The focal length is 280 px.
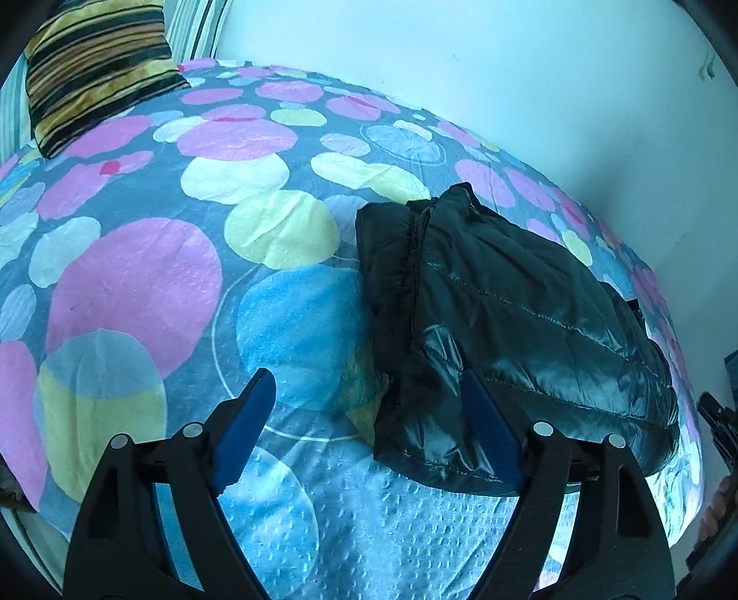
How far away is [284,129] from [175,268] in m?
0.30

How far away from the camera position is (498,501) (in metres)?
0.14

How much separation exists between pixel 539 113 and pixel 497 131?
15.0cm

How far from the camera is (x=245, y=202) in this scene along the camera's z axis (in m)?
0.23

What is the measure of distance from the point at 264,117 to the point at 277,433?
45.4cm

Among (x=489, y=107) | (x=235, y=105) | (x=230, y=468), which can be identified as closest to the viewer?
(x=230, y=468)

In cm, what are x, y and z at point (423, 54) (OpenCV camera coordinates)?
(14.5, -65.7, 55.2)

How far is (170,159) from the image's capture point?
0.24 meters

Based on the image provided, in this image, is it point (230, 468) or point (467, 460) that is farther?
point (467, 460)

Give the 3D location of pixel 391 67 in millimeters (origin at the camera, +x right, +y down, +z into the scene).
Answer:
(61, -640, 601)

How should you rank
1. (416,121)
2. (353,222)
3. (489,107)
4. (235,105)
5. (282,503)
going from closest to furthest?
(282,503)
(353,222)
(235,105)
(416,121)
(489,107)

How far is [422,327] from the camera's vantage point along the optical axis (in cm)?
14.1

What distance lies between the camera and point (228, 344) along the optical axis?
0.494ft

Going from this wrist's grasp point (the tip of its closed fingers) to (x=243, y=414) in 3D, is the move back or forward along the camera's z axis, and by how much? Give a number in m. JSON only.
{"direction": "back", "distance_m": 0.051}

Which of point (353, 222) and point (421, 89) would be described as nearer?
point (353, 222)

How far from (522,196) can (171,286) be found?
23.39 inches

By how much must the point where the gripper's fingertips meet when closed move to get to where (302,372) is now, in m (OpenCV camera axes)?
(-0.038, 0.009, 0.025)

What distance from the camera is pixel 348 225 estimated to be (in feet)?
0.85

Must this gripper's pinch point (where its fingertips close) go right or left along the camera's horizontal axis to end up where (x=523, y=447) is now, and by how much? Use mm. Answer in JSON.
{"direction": "right", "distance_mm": 42}

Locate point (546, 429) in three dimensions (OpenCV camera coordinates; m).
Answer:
(0.052, 0.039, 0.064)

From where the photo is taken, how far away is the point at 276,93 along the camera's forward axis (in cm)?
45.9

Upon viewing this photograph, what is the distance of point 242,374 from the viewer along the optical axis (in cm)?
14.3

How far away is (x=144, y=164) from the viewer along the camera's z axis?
0.22 m

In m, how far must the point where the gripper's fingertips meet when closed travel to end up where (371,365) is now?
0.04

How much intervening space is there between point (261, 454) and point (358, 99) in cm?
67.8

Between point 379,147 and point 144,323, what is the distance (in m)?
0.40

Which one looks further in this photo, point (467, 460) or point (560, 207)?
point (560, 207)
